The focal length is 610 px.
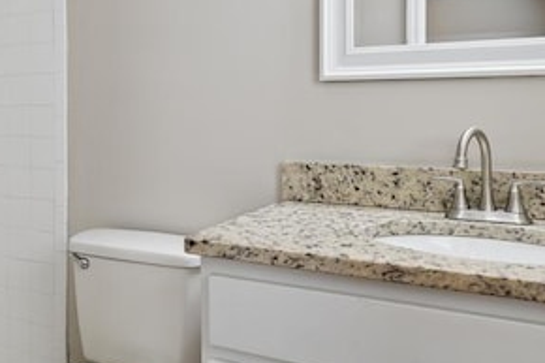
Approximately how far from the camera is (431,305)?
3.30ft

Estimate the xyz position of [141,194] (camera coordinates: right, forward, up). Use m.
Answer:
(-0.39, 1.79, -0.04)

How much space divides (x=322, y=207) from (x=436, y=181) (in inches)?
10.3

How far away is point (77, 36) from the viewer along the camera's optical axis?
1820 mm

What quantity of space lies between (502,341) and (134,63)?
1216mm

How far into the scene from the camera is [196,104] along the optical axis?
170 cm

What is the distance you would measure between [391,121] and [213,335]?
2.31ft

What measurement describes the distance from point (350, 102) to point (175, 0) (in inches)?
22.4

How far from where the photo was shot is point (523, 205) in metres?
1.41

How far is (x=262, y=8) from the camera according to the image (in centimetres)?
161

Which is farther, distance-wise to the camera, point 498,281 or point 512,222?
point 512,222

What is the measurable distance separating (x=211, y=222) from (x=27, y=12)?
927mm

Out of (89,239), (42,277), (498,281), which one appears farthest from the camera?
(42,277)

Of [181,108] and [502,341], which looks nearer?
[502,341]

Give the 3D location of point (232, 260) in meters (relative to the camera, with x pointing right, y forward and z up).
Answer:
(-0.08, 1.11, -0.14)

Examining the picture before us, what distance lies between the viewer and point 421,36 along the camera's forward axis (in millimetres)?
1513

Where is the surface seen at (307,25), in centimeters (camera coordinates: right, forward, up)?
(8, 158, 40)

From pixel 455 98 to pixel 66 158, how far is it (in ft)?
3.73

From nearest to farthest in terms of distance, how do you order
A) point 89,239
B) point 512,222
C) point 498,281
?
1. point 498,281
2. point 512,222
3. point 89,239

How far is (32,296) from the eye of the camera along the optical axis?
1960 millimetres

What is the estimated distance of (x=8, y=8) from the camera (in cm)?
189

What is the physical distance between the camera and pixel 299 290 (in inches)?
42.3
